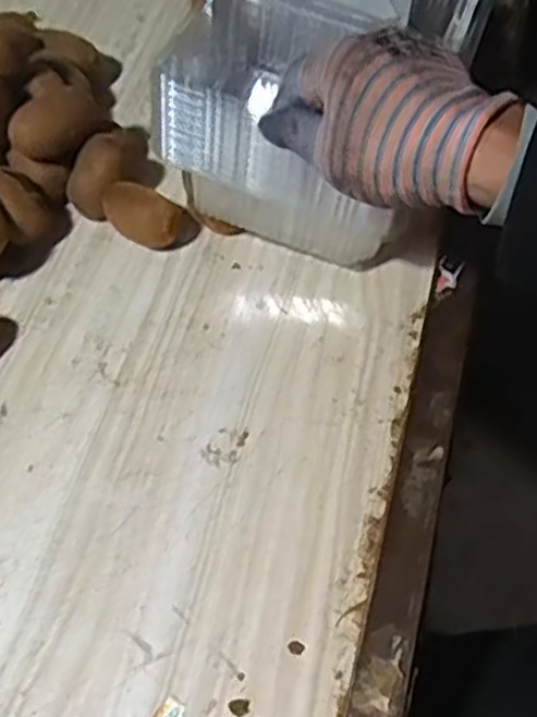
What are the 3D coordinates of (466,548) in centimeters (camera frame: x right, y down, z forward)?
(31.1, 29.9, 118.8)

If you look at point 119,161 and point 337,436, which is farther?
point 119,161

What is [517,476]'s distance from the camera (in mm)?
1238

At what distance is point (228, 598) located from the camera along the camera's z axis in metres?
0.446

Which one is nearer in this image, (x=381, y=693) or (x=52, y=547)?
(x=381, y=693)

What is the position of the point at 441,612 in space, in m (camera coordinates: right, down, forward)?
(0.258, 0.380, 1.122)

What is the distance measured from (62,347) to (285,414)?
6.64 inches

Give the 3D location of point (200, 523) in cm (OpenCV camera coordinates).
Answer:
(-4.1, 10.1, 47.3)

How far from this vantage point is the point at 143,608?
1.472 feet

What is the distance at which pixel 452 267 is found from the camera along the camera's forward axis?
0.517m

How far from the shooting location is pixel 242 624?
1.431 ft

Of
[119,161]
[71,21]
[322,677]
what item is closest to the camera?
[322,677]

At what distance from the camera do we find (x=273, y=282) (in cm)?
56.8

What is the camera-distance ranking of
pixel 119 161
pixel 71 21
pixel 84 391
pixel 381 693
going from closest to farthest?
pixel 381 693
pixel 84 391
pixel 119 161
pixel 71 21

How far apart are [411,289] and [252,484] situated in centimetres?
18.1

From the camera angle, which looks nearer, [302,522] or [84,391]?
[302,522]

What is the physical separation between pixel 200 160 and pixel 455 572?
86.5cm

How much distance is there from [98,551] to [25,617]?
0.054m

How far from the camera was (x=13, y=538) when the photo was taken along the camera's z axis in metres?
0.483

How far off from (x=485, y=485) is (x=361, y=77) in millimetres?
964

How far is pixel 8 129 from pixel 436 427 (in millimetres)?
381

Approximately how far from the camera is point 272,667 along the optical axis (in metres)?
0.421

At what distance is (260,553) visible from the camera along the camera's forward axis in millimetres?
458
